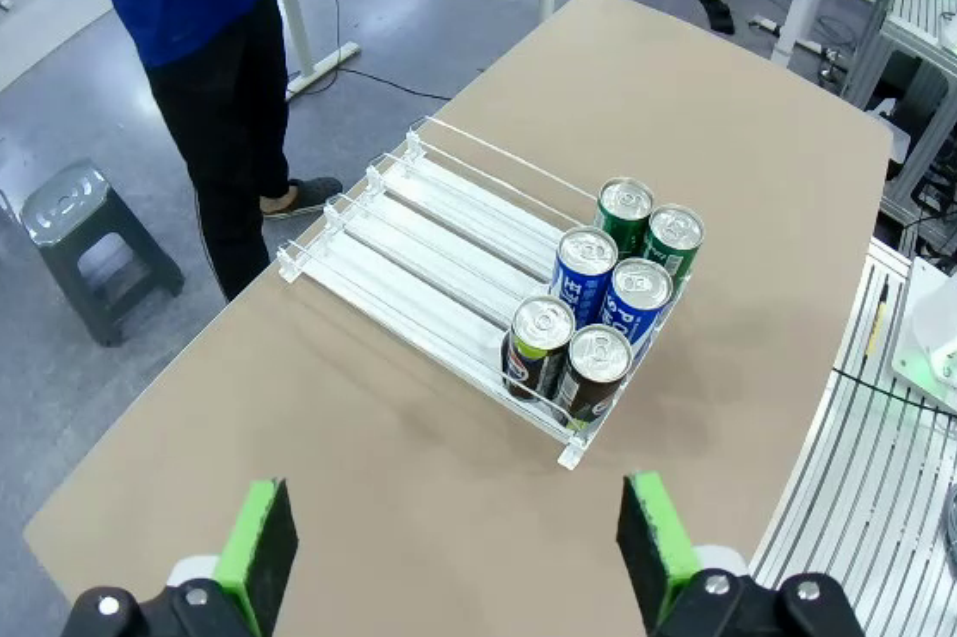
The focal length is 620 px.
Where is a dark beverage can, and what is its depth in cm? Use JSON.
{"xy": [543, 329], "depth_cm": 49.4}
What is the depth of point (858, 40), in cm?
239.4
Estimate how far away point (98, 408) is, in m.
1.531
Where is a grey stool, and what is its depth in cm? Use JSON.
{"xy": [74, 209], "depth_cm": 136.4}
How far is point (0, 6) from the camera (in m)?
2.906
